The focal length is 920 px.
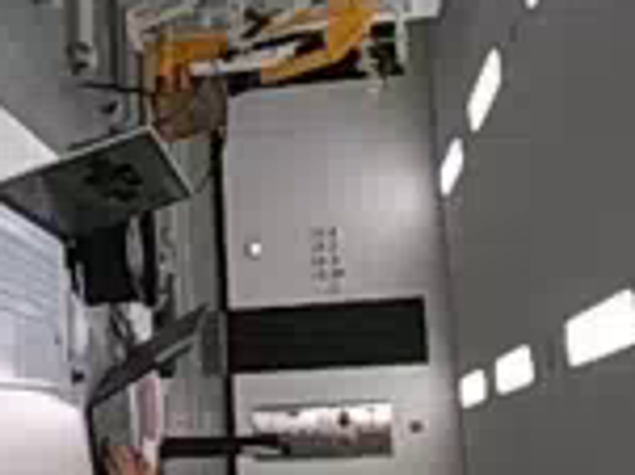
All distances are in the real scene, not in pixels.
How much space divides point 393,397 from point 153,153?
6.813 metres

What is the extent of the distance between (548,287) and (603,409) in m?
1.049

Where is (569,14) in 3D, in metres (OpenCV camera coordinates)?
(1.342, -1.212, 5.423)

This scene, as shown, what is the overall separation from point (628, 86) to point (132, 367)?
3634mm

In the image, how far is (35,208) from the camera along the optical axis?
1.230 meters

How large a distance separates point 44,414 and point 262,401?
6536 millimetres

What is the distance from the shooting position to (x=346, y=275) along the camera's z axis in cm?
790.1

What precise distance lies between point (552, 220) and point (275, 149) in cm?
290.2

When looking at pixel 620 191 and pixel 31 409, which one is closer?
pixel 31 409

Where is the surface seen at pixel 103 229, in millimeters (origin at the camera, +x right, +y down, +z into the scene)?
(-372, -16, 1551)

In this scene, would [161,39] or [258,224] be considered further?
[258,224]

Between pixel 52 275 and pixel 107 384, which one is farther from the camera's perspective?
pixel 107 384

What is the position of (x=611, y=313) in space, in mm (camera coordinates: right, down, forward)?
(1431, 388, 4845)

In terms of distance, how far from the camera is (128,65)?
5552 millimetres

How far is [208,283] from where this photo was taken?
780.9cm

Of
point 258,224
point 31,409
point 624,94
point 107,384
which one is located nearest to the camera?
point 31,409

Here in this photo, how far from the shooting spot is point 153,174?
50.50 inches

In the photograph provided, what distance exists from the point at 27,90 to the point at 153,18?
2.092 metres

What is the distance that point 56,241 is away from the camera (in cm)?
139.6

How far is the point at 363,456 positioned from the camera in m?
7.724

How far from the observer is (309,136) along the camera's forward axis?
804.6 cm

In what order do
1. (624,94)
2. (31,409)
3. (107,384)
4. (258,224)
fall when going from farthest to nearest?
(258,224)
(624,94)
(107,384)
(31,409)

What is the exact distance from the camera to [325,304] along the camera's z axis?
786.8 centimetres
